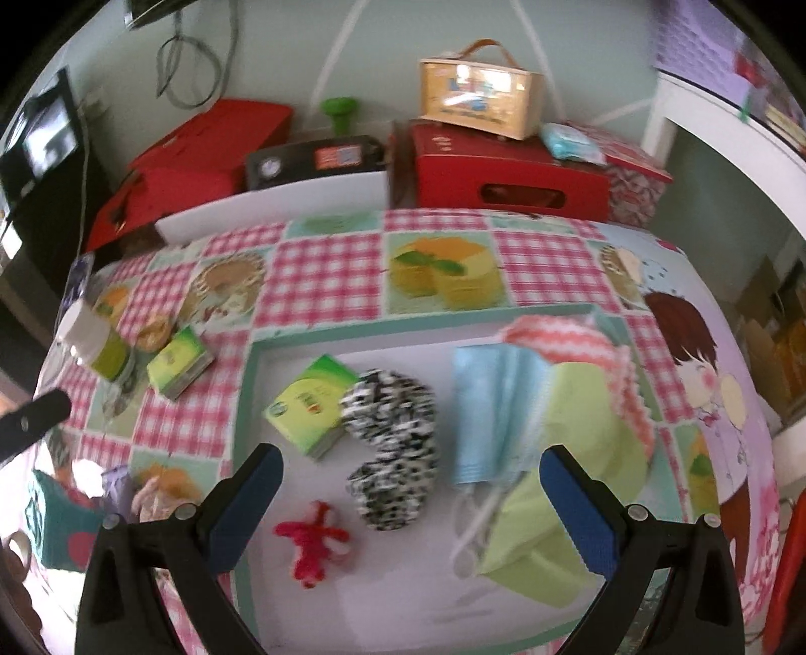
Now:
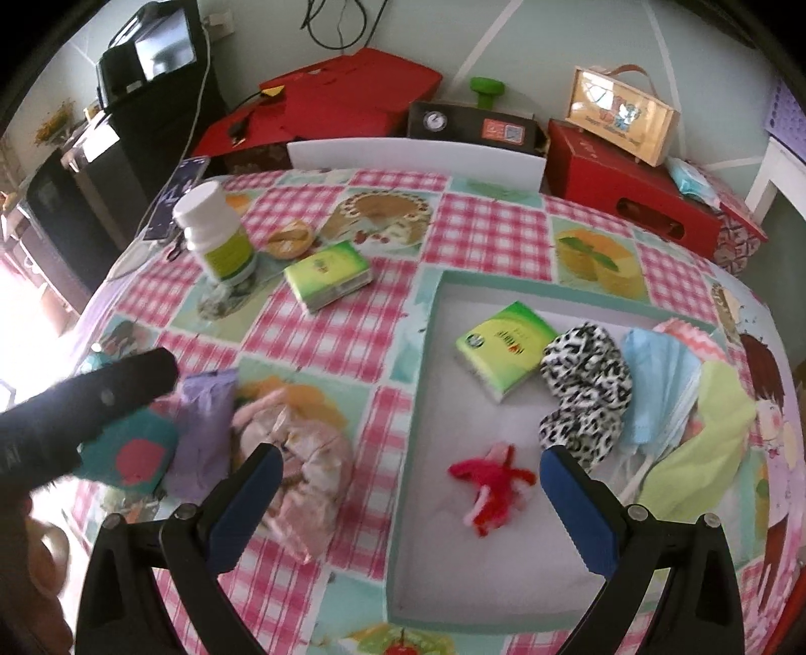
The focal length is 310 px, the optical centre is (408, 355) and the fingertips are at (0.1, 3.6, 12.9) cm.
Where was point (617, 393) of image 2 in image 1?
[410, 442]
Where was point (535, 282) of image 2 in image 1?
[353, 324]
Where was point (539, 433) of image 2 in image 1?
[346, 491]
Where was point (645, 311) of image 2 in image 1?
[489, 317]
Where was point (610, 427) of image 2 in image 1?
[410, 478]
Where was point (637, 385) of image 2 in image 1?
[461, 416]
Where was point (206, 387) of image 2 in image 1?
[113, 482]
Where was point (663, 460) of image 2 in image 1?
[511, 492]
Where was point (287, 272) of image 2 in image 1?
[149, 368]
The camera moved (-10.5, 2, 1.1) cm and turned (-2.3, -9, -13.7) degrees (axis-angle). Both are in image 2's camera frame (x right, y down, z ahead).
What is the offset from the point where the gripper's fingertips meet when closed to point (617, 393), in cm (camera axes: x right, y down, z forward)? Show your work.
Match in image 1: (410, 442)
Lens distortion: too large to triangulate
Estimated depth ≈ 14.8 cm
Right of the camera ≈ 12.0 cm
Down from the camera ≈ 2.2 cm
Offset = (right, down, depth) - fingertips = (12.0, 2.2, 14.8) - (0.1, 3.6, 12.9) = (11.9, -1.4, 1.9) cm
Between the fingers? no
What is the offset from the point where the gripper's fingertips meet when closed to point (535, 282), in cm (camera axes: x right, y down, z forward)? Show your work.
Match in image 1: (353, 324)
Lens distortion: too large to triangulate
Estimated depth ≈ 21.9 cm
Right of the camera ≈ 9.7 cm
Down from the camera ≈ -5.6 cm
Offset = (right, down, depth) - fingertips = (9.7, -5.6, 21.9) - (0.1, 3.6, 12.9) = (9.6, -9.2, 9.0) cm
Between the fingers? no
